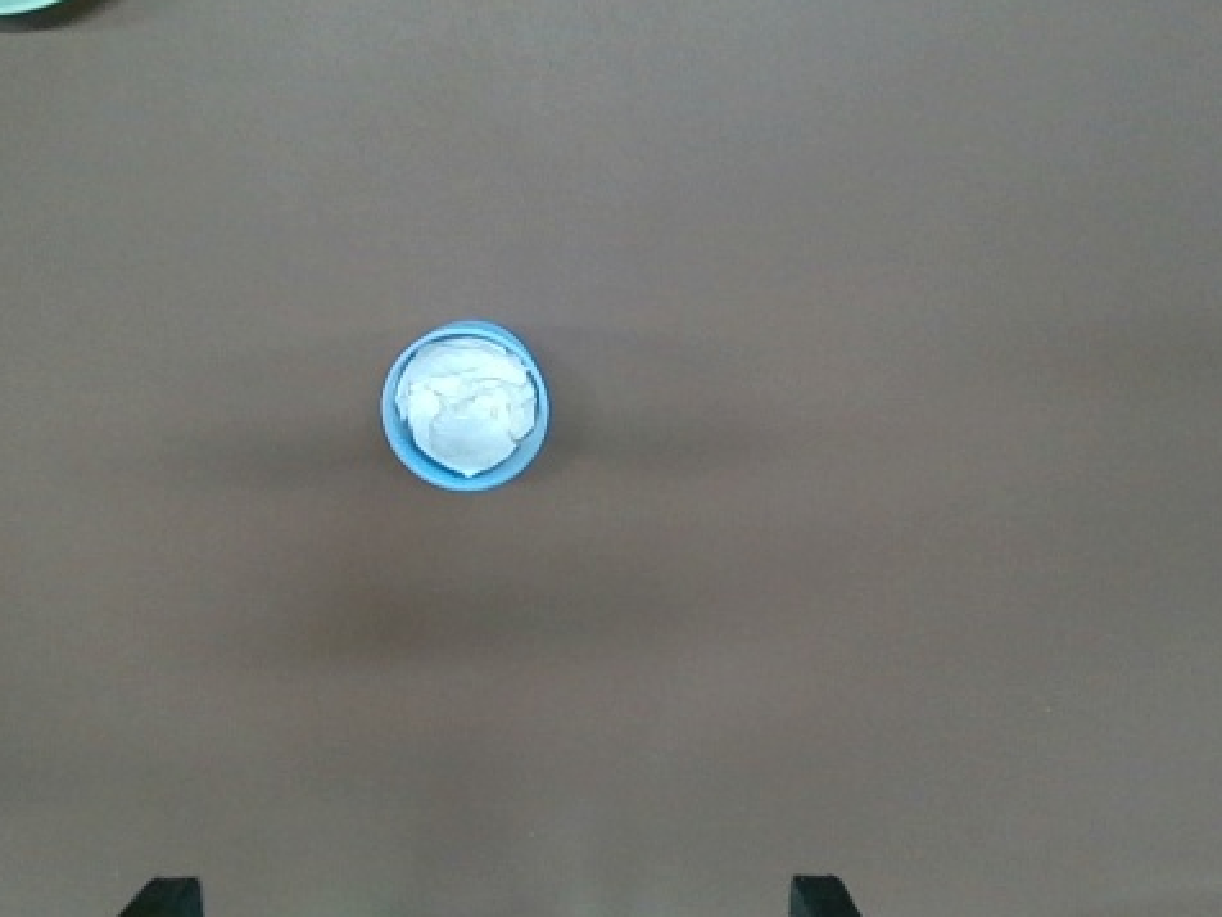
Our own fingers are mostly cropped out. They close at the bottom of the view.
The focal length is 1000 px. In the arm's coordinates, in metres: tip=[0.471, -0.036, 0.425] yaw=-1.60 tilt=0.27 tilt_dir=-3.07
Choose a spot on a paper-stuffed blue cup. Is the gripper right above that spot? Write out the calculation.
Paper-stuffed blue cup: at (465, 396)
Spot straight below the gripper: (518, 397)
Gap right in the image ≈ -0.026 m
Gap up in the image ≈ 0.001 m
Image right, in the arm's axes = (cos(yaw), sin(yaw)) = (cos(-1.60), sin(-1.60)) = (-0.029, -1.000)
Image up, in the arm's axes = (-sin(yaw), cos(yaw)) = (1.000, -0.029)
Move = gap right * image right + gap up * image up = -0.026 * (-0.029, -1.000) + 0.001 * (1.000, -0.029) = (0.002, 0.026) m
New position = tip + move = (0.471, -0.036) + (0.002, 0.026) = (0.473, -0.010) m
Length of the move = sqrt(0.002^2 + 0.026^2) = 0.026 m
Lined up (within 0.02 m)? 0.026 >= 0.02, so no
